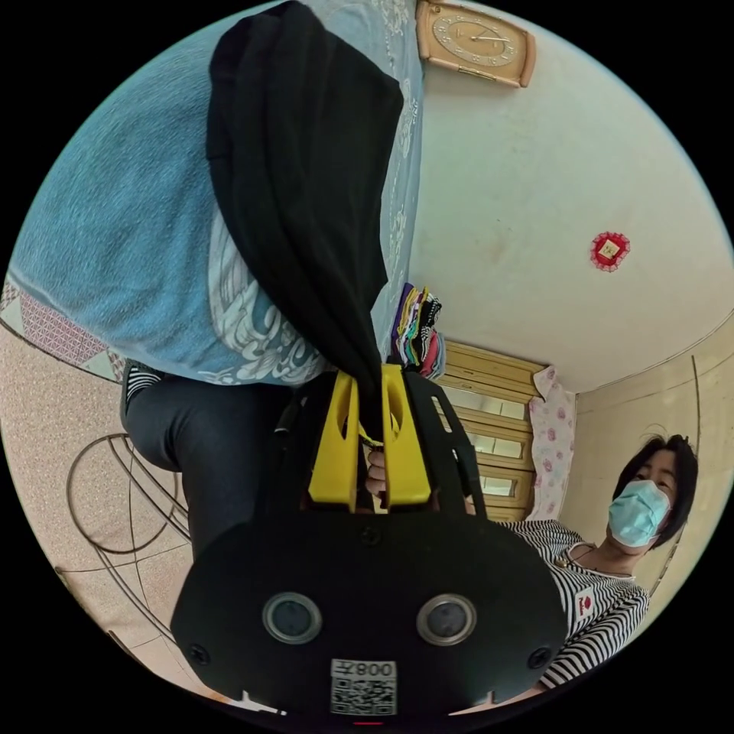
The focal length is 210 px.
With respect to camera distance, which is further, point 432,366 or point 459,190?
point 432,366

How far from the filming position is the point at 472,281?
3.579 ft

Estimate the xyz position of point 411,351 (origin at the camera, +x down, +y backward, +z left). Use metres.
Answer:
(-0.124, -1.139, -0.214)

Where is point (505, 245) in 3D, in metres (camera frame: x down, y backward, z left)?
(-0.603, -0.786, -0.626)

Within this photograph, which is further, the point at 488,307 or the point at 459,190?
the point at 488,307

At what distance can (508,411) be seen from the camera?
5.246 feet

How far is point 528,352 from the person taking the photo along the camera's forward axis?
1.511 metres

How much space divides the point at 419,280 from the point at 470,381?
0.930 m

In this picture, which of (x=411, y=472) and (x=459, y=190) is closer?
(x=411, y=472)

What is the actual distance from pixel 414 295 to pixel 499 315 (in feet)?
2.126

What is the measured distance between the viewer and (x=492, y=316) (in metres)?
1.300

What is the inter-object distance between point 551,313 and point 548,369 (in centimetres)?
76.8

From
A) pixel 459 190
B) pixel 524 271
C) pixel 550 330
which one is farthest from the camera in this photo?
pixel 550 330

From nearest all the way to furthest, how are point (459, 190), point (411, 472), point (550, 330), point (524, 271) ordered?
point (411, 472), point (459, 190), point (524, 271), point (550, 330)

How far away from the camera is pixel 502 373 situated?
164.9 cm

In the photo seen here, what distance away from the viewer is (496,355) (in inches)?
66.70

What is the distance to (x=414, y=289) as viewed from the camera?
1132mm

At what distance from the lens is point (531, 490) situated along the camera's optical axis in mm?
1384

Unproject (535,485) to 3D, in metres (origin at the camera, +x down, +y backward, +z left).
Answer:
(0.949, -1.363, -1.401)

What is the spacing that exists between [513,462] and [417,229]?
184.3 centimetres

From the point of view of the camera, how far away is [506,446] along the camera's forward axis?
1.534 m

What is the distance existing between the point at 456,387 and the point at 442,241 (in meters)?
1.138

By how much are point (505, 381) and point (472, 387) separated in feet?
1.059
